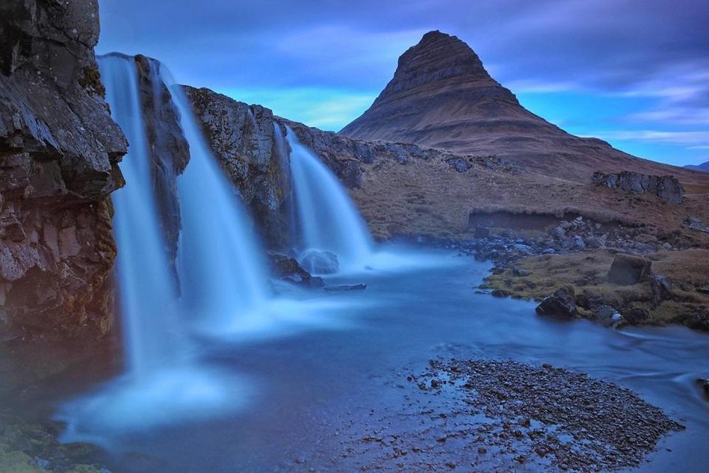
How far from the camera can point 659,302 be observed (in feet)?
68.6

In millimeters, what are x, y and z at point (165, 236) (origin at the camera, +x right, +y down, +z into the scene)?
(-7196, -12, 19344)

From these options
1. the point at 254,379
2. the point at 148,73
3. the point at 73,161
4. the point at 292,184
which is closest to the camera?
the point at 73,161

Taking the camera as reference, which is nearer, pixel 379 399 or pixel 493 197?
pixel 379 399

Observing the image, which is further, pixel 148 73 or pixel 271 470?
pixel 148 73

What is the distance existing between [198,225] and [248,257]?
3.10 metres

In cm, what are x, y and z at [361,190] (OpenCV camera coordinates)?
(63, -434, 4772)

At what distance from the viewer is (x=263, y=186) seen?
29531mm

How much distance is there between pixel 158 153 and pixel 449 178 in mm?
38617

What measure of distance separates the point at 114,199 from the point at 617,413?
15827 millimetres

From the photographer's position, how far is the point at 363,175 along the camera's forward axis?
165ft

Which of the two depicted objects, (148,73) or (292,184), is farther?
(292,184)

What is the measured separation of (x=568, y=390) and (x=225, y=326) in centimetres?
1209

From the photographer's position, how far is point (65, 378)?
516 inches

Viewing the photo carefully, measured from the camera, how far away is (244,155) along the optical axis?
28.6 m

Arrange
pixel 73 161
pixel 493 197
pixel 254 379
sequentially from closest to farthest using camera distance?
pixel 73 161, pixel 254 379, pixel 493 197

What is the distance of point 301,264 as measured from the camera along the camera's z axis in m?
31.0

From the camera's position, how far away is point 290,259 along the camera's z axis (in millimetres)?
27016

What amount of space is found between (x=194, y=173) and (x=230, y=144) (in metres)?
4.24

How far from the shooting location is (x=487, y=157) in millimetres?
61500

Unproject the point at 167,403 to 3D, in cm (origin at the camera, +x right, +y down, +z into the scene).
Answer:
(-456, 408, 1244)

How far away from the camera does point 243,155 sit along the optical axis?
28.5 m

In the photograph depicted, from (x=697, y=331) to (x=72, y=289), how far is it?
20.7 meters
